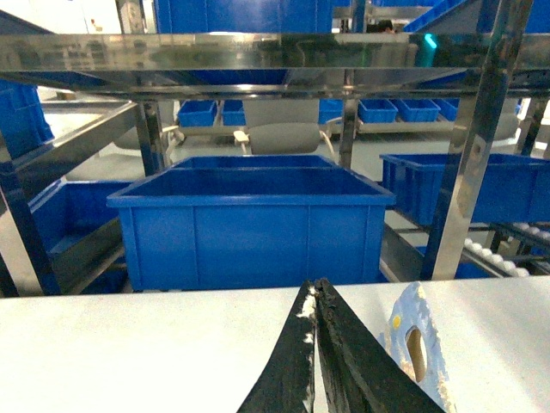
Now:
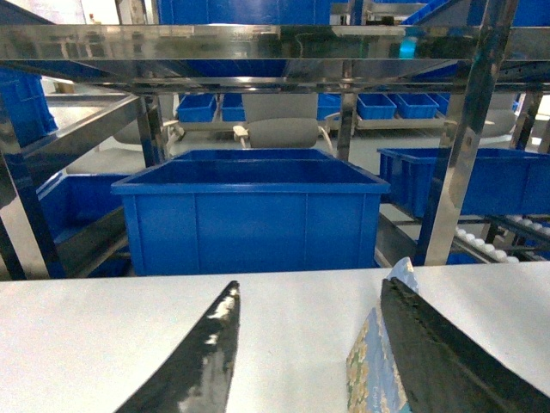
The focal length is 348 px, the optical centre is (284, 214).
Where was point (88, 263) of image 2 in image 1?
[84, 276]
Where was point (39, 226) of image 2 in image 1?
[31, 241]
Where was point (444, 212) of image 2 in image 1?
[453, 224]
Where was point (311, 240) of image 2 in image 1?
[314, 253]
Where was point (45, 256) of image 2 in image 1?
[38, 272]
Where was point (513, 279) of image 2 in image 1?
[525, 294]
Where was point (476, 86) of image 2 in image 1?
[487, 94]
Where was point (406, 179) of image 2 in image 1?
[410, 186]
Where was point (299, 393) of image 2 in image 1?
out of view
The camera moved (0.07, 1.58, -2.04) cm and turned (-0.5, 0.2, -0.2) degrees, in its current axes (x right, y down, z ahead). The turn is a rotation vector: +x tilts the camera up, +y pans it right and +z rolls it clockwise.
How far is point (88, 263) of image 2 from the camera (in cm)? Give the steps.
Same point in image 1: (84, 276)
Lens distortion: small
Without the rotation = (84, 276) rotated by (0.5, -0.2, 0.2) degrees = (82, 272)
Parallax in y = 272 - 263 = 9 px, too small to triangulate
Depth by eye ≈ 72.7 cm
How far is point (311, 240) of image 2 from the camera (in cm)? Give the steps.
Same point in image 1: (314, 253)
Lens distortion: small
Without the rotation = (314, 253) rotated by (0.5, -0.2, 0.2) degrees = (313, 250)
Parallax in y = 250 - 240 = 10 px
Pixels from centre = 250 - 214 = 36 px
Depth = (focal length × move down - pixels from centre × move ahead) / parallax = (348 × 1.58 - 36 × (-2.04)) / 10 = (549.84 - (-73.44)) / 10 = 623.28 / 10 = 62.3 cm
